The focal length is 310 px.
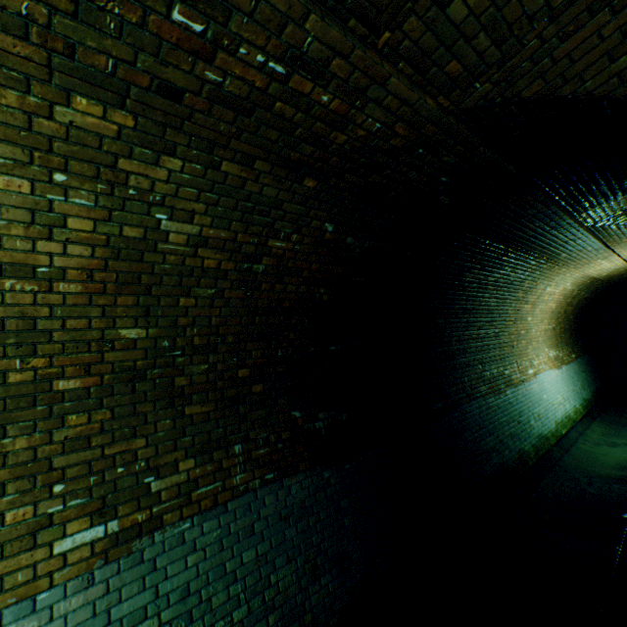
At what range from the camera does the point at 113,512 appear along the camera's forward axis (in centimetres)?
241

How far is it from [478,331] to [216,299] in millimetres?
6114

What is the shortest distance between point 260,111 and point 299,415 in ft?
9.89

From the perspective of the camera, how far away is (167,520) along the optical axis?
2.60 m

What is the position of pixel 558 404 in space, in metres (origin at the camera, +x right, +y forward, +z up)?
(7.21, 9.21, -2.66)

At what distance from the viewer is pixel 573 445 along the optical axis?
8.20m

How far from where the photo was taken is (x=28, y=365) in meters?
2.21

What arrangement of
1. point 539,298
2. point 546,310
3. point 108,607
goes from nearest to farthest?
point 108,607
point 539,298
point 546,310

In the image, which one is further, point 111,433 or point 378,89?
point 111,433

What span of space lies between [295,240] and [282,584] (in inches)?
130

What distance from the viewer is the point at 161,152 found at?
6.69ft

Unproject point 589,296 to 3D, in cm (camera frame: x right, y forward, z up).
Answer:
(1108, 1259, 69)

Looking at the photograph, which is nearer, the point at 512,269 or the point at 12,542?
the point at 12,542

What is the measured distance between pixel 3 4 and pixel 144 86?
0.52 m

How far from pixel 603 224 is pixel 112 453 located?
7868mm

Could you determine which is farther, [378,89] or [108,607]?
[108,607]

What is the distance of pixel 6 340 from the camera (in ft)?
6.93

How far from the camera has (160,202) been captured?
2.27 metres

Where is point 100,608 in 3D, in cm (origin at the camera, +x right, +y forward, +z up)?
(-150, 221, -208)

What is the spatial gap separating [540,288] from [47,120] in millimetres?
10124

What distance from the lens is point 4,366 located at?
2.13 metres

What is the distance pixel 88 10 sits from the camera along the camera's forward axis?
4.23ft

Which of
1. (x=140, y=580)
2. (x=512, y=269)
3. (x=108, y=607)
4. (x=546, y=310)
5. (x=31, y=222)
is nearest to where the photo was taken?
(x=31, y=222)
